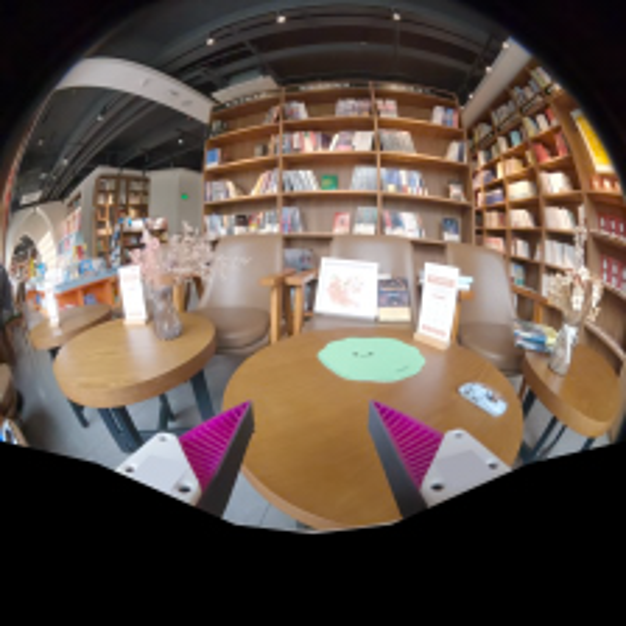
What's the range from the camera to the round wooden table located at (314,448), in centimetres?
29.8 centimeters
The green oval mouse mat located at (370,359) nearer to the lens than the spot at (317,322)?
yes
how much further back is the spot at (188,149) compared to the small pale mouse located at (482,401)
[centimetres]
334.6 centimeters
Need depth of the spot at (328,169) from the camera. [centimetres]
211.0 centimeters
ok so the spot at (266,183) and the spot at (241,498), which one is further away from the camera in this shot
the spot at (266,183)
